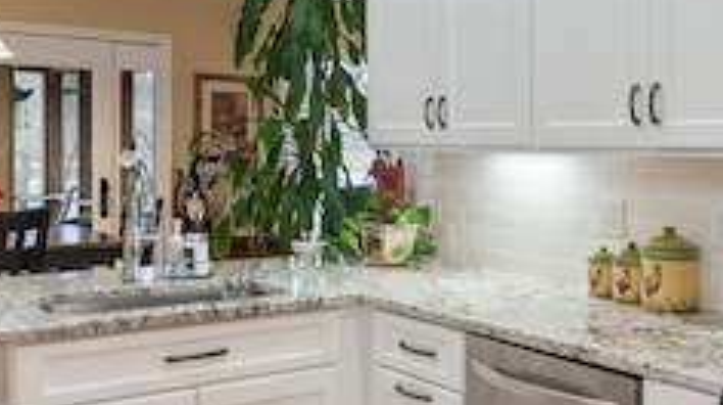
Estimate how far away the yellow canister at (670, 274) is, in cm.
260.2
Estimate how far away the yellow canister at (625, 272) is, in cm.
271.7
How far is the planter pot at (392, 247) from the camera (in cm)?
345.7
